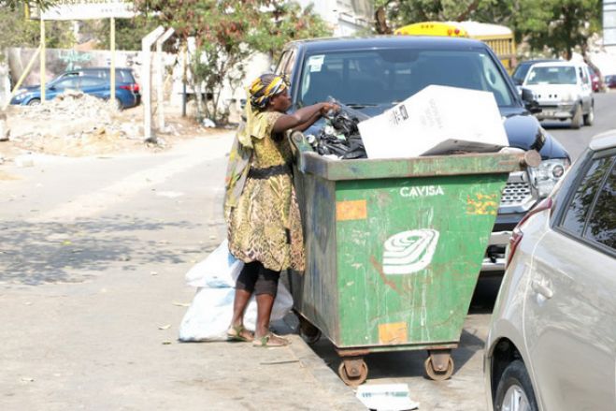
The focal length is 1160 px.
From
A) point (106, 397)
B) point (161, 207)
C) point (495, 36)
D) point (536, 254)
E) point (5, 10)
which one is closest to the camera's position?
point (536, 254)

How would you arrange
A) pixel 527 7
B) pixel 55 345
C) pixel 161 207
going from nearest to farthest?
pixel 55 345 < pixel 161 207 < pixel 527 7

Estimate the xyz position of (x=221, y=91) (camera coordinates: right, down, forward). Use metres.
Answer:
(-2.46, -3.23, 32.81)

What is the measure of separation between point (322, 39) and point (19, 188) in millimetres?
8375

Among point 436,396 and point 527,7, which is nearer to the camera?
point 436,396

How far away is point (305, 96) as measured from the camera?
931cm

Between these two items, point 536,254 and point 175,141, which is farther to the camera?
point 175,141

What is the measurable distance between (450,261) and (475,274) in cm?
18

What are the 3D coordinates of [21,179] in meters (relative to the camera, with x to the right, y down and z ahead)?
(-4.59, -0.42, 18.58)

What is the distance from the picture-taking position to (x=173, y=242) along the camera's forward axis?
11.9 meters

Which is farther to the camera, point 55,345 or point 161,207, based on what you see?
point 161,207

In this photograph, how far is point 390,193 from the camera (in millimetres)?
6258

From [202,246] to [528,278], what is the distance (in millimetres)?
7498

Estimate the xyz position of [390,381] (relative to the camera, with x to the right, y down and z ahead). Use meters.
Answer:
(0.48, 1.02, 6.73)

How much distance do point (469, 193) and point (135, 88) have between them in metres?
34.1

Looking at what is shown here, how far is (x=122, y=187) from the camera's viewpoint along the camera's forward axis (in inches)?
683

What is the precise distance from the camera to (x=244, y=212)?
275 inches

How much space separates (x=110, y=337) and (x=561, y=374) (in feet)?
13.4

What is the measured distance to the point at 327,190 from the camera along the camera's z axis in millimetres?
6336

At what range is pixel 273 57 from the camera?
1276 inches

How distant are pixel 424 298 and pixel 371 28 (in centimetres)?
4846

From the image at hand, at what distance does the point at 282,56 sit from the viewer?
1090 cm

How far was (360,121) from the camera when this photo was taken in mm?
6926
